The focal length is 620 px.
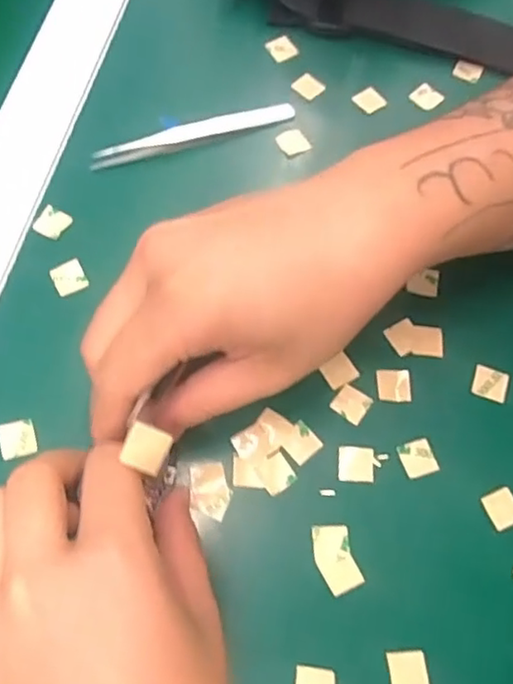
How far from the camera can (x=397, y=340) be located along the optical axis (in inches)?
12.39

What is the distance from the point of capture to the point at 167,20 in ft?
1.674

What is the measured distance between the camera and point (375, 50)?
39.7 centimetres

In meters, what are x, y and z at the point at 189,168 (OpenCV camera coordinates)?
(-0.037, -0.093, 0.344)

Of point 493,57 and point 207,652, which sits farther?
point 493,57

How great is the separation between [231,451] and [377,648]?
0.102m

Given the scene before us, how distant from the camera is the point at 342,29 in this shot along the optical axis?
0.392 meters

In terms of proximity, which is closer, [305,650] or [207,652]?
[207,652]

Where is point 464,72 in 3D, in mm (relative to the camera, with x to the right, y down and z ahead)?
(120, -156, 397)

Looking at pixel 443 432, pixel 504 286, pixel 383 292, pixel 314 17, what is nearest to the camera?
pixel 383 292

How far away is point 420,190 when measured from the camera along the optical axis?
9.46 inches

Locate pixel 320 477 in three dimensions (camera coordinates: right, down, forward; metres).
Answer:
(0.028, 0.062, 0.279)

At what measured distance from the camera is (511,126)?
26.5cm

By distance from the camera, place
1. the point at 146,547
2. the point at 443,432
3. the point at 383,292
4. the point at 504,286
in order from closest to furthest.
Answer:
1. the point at 146,547
2. the point at 383,292
3. the point at 443,432
4. the point at 504,286

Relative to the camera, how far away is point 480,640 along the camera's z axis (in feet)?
0.855

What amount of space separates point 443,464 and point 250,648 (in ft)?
0.395

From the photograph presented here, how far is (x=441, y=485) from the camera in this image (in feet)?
0.940

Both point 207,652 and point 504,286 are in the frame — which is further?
point 504,286

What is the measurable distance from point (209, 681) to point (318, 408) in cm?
13.7

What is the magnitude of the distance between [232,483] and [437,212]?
137 millimetres

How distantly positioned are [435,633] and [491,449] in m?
0.088

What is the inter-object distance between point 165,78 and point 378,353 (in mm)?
345

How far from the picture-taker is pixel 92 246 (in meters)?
0.314
